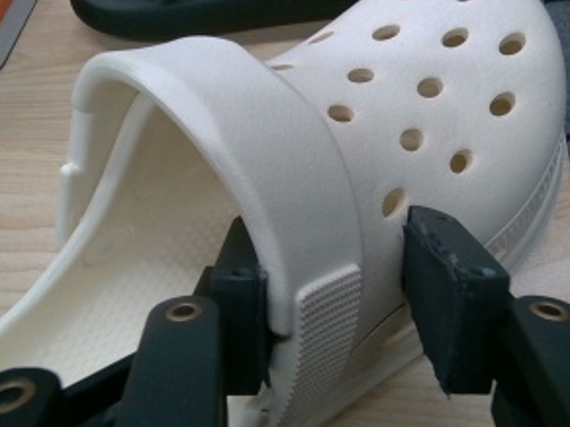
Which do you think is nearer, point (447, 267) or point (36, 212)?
point (447, 267)

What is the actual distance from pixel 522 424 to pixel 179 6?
239 millimetres

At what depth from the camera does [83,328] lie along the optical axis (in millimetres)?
138

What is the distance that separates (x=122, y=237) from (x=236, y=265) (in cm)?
6.2

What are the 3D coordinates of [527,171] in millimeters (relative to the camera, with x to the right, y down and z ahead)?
(67, -12, 114)

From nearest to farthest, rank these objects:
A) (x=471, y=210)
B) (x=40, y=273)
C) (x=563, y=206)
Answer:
(x=471, y=210), (x=563, y=206), (x=40, y=273)

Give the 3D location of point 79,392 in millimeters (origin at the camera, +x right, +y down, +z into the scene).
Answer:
(-31, 27, 65)

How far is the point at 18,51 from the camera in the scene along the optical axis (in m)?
0.272

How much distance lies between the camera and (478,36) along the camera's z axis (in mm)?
122

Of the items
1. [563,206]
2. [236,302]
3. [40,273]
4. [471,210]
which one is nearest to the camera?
[236,302]

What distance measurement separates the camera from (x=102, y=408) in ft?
0.220

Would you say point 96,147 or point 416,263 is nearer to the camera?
point 416,263

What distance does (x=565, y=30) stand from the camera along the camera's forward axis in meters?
1.006

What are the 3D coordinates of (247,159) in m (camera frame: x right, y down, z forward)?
(-0.006, -0.009, 0.072)

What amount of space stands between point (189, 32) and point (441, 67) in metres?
0.167

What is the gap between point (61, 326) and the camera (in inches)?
5.46

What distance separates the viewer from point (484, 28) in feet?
0.403

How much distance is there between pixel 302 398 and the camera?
0.271 ft

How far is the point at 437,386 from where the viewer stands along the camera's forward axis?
0.486 feet

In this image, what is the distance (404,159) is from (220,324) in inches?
2.31

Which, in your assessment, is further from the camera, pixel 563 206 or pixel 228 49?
pixel 563 206

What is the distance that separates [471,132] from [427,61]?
0.023 metres

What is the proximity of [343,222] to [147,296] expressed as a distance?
0.268 ft
